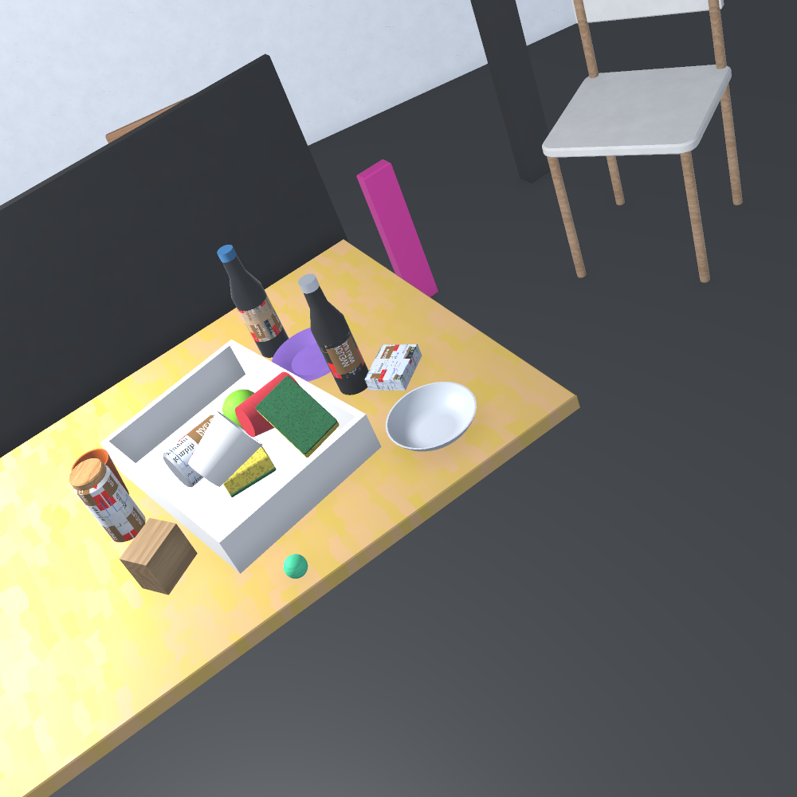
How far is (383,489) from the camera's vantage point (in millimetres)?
1555

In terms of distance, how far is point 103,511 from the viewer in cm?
160.1

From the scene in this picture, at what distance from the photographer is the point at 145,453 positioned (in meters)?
1.804

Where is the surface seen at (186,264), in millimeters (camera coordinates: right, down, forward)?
(-416, -264, 1988)

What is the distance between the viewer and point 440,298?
327.3cm

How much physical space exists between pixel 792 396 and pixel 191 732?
165.4 centimetres

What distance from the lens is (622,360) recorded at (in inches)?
109.73

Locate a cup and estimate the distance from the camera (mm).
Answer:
(222, 450), 1578 mm

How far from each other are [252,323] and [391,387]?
1.033ft

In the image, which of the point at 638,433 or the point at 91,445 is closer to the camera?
the point at 91,445

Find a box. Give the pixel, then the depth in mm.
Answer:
(393, 367), 1722 mm

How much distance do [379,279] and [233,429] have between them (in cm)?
54.3

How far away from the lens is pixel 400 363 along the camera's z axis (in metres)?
1.723

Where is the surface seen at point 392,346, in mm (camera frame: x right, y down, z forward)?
(-10, -91, 1766)

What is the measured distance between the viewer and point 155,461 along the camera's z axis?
178.5 cm

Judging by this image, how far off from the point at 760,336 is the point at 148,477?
5.725ft

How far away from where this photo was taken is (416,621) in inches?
93.19

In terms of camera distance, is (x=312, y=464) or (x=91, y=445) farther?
(x=91, y=445)

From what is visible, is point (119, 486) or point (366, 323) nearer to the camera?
point (119, 486)
